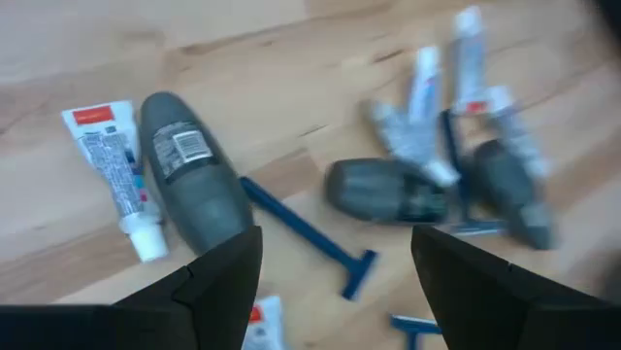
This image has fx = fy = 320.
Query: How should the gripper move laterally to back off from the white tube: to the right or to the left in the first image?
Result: right
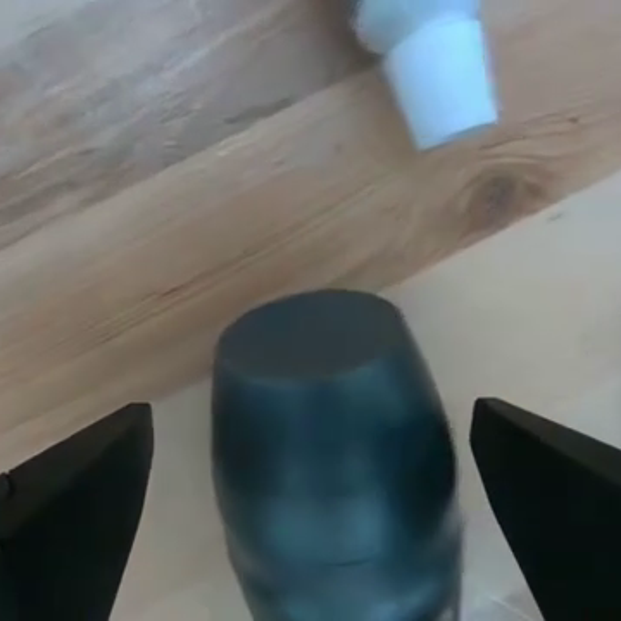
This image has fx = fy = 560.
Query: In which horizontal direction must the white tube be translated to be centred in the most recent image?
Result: left
